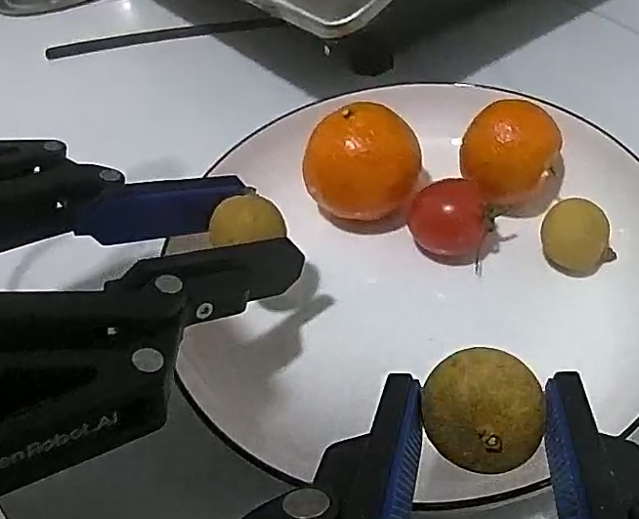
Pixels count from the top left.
**Question:** Where in the image do you see a yellow-brown longan, and how far from the camera (in cm)?
**Answer:** (246,221), 18.3 cm

**Question:** Check whether the camera can see a loose longan. Yes or no?
**Answer:** yes

**Question:** At which pixel can you see a white plate, and how far away, in cm?
**Answer:** (393,317), 20.1 cm

**Question:** Could you estimate how far the surface at (613,310) is from the camera? (Unit: cm) Leave out the unit.
**Answer:** 18.3

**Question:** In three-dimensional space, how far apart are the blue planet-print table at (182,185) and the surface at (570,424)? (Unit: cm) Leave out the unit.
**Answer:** no blue planet-print table visible

